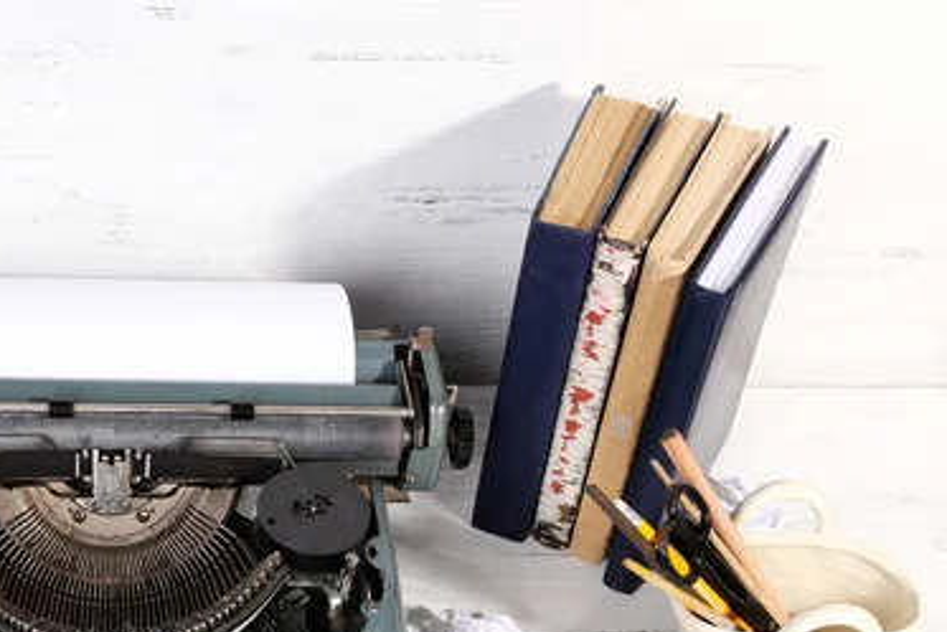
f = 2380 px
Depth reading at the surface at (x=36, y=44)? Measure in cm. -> around 116.9cm
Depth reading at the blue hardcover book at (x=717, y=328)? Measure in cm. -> around 109.3cm
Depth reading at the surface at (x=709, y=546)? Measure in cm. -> around 108.5cm
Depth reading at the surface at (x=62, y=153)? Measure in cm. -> around 121.4cm
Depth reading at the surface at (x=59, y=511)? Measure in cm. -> around 115.7cm
